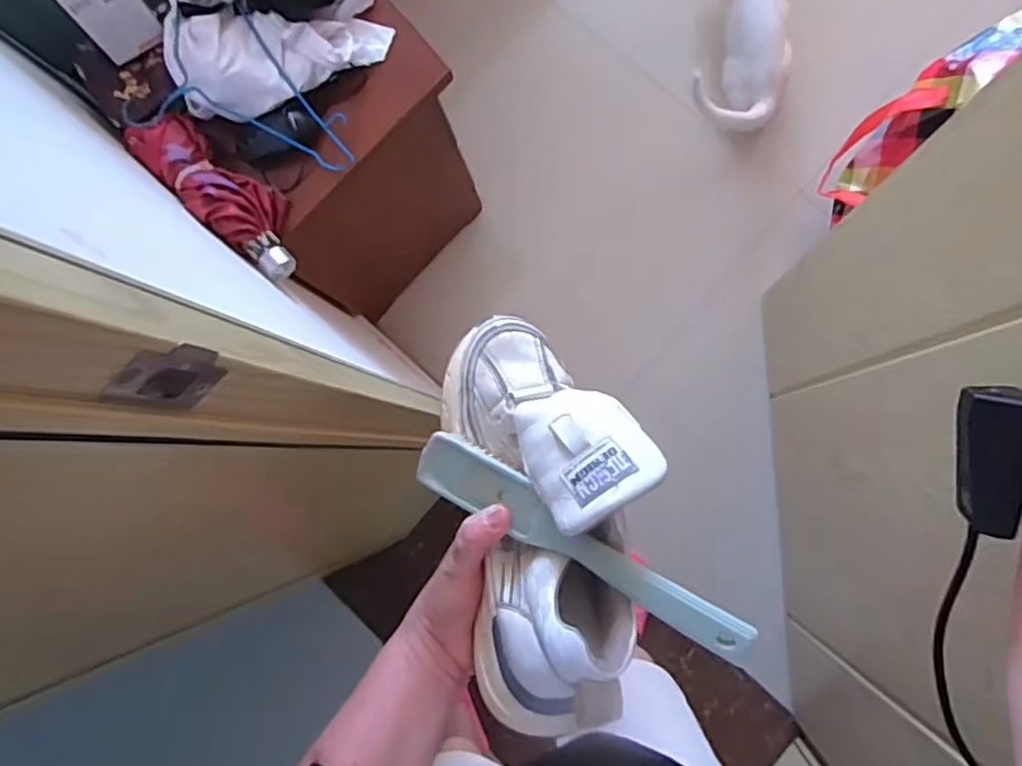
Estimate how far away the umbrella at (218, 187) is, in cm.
83.8
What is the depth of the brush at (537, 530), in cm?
39.6
